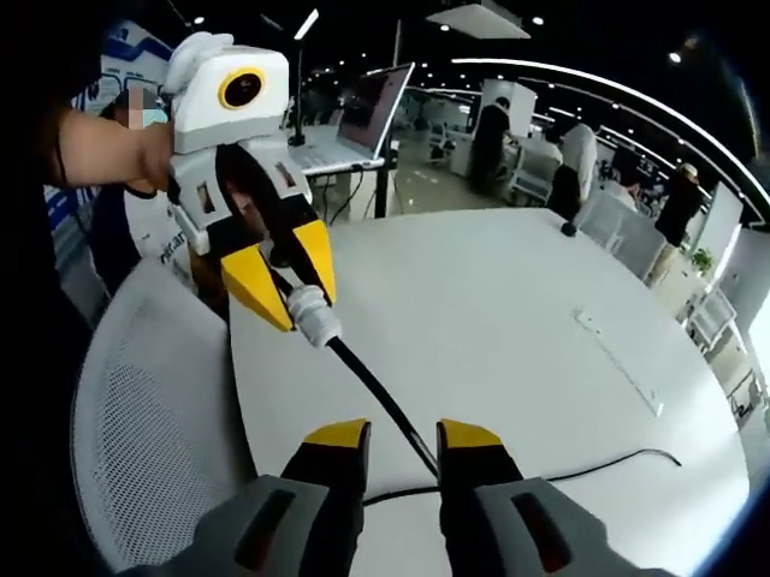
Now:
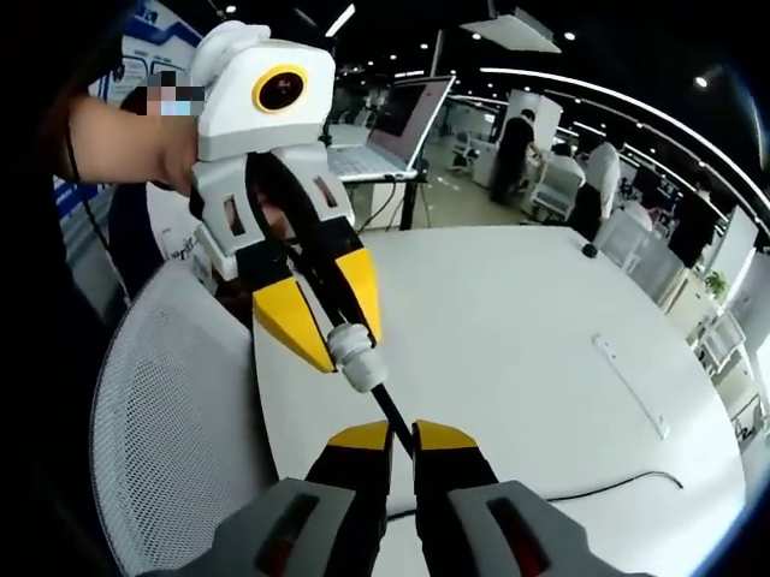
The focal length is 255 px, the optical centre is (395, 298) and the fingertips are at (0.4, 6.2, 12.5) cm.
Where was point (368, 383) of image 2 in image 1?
[322, 337]
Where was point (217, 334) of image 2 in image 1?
[194, 326]
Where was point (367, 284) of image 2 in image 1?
[323, 250]
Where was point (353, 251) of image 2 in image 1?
[309, 222]
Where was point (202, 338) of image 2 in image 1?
[180, 330]
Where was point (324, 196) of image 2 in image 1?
[284, 178]
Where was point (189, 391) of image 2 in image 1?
[167, 380]
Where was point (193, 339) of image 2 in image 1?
[171, 331]
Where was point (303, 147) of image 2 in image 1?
[265, 137]
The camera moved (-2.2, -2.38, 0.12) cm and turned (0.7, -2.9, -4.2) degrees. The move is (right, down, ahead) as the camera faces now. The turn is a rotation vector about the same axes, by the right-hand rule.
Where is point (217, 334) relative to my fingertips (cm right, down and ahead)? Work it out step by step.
Same point in image 1: (194, 326)
Lens distortion: too large to triangulate
Estimated depth ≈ 26.4 cm
Right of the camera ≈ -22.6 cm
Down from the camera ≈ 4.6 cm
From the fingertips = (right, down, depth) − fingertips = (-22.6, 4.6, 26.4) − (0.4, 6.2, 12.5) = (-23.0, -1.6, 13.9) cm
Between the fingers? no
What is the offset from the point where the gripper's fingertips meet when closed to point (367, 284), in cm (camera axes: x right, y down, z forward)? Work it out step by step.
Same point in image 1: (323, 250)
Lens distortion: too large to triangulate
Estimated depth ≈ 13.1 cm
Right of the camera = (x − centre x) × depth / focal length = (367 − 395) × 13.1 / 255 = -1.4 cm
Down from the camera = (y − centre y) × depth / focal length = (284 − 298) × 13.1 / 255 = -0.7 cm
From the fingertips = (right, down, depth) − fingertips = (-1.4, -0.7, 13.1) − (0.4, 6.2, 12.5) = (-1.8, -6.9, 0.6) cm
Between the fingers? no
